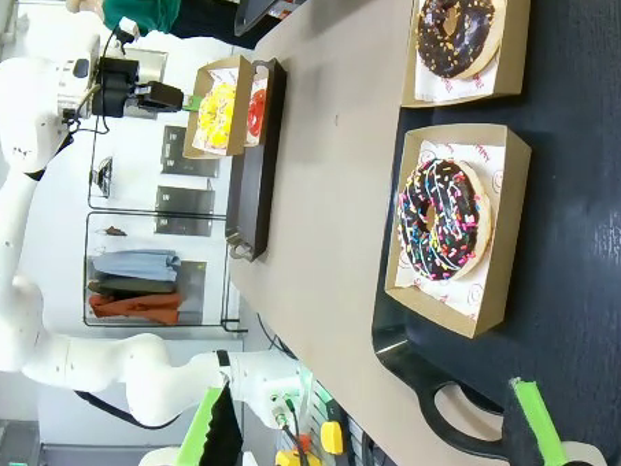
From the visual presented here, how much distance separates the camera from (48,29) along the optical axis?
3833mm

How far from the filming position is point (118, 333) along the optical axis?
4474mm

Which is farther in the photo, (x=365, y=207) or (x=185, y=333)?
(x=185, y=333)

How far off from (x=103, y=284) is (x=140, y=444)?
165.6cm

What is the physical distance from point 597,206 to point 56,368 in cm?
101.1

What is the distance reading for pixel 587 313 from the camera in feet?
0.86

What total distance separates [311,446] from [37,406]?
4.33 m

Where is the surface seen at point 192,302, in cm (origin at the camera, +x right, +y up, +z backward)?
(-112.7, -64.5, -461.0)

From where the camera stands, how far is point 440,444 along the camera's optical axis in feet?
1.27

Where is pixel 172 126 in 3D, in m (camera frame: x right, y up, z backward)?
(-1.245, 0.947, -4.273)

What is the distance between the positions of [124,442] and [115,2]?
13.026 ft

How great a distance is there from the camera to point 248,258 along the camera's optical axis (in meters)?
0.96

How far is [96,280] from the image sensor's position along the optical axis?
4.33 metres

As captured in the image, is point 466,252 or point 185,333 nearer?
point 466,252

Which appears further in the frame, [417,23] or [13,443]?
[13,443]

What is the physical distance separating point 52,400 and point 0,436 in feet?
2.46

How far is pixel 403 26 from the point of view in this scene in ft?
1.64

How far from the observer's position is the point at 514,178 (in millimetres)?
310

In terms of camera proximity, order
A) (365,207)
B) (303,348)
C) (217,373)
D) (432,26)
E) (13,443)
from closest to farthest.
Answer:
(432,26) → (365,207) → (303,348) → (217,373) → (13,443)

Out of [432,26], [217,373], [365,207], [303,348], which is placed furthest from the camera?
[217,373]

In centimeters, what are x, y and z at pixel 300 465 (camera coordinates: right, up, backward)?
(-2.9, -49.5, -98.5)

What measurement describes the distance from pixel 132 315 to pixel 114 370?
11.973 feet

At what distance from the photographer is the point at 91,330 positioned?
14.325ft
